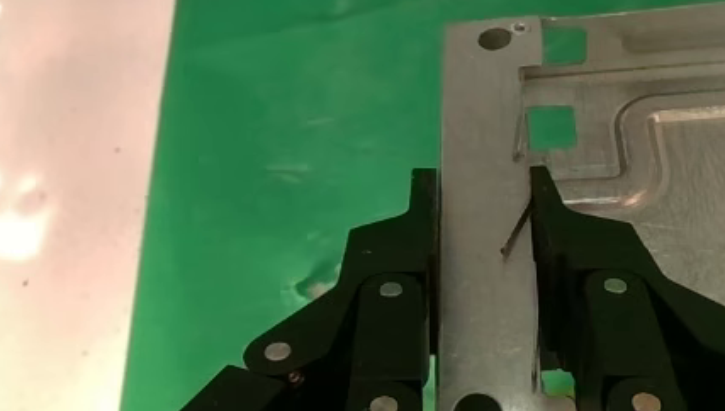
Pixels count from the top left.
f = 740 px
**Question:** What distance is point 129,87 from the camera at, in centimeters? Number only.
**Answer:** 51.8

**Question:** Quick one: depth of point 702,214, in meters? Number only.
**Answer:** 0.175

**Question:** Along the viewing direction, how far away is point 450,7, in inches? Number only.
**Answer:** 11.1

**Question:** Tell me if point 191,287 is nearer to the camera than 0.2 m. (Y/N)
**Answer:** N

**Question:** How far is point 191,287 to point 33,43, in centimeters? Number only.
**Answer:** 38.2

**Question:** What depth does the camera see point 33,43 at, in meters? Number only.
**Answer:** 0.583

